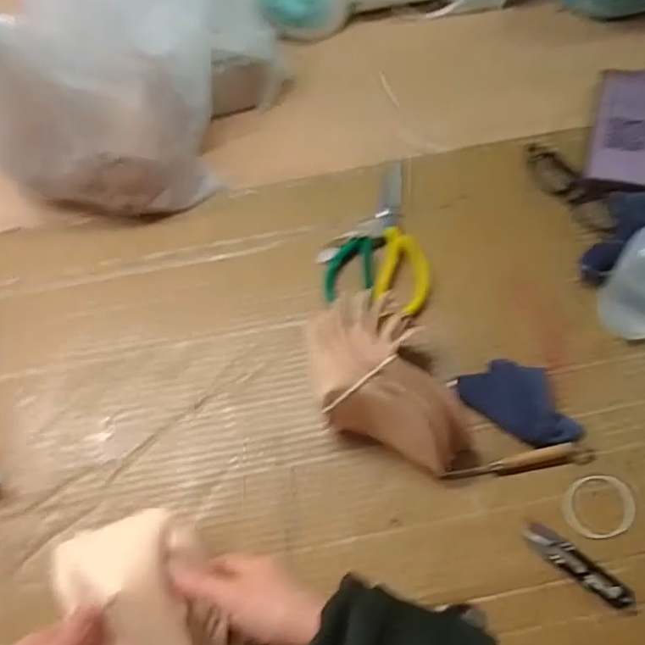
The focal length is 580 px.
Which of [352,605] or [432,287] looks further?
[432,287]

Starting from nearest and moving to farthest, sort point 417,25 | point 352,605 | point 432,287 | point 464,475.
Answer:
1. point 352,605
2. point 464,475
3. point 432,287
4. point 417,25

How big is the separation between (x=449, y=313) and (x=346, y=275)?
0.111 m

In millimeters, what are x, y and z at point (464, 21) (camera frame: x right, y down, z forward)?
(180, -347, 798)

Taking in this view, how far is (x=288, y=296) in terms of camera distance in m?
0.612

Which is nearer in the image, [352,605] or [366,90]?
[352,605]

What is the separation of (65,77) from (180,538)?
0.415 m

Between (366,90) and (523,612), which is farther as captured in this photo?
(366,90)

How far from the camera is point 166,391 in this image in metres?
0.574

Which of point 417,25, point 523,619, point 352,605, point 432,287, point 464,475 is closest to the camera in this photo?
point 352,605

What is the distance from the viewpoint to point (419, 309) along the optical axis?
0.572 metres

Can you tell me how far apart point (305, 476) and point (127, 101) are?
37.8 cm

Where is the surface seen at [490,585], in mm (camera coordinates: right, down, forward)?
(140, 219, 439)

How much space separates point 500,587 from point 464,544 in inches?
1.81

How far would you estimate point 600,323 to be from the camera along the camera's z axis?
1.821 feet

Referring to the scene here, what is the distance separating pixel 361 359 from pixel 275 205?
254mm

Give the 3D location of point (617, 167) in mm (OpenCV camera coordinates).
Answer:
(317, -156, 644)

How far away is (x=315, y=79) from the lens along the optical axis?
81.5 cm

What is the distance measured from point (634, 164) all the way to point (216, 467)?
53.4cm

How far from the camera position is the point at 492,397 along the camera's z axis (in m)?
0.513

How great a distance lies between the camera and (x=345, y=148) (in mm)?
790

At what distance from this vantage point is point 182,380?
0.579 m

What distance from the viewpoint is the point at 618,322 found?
0.540 meters
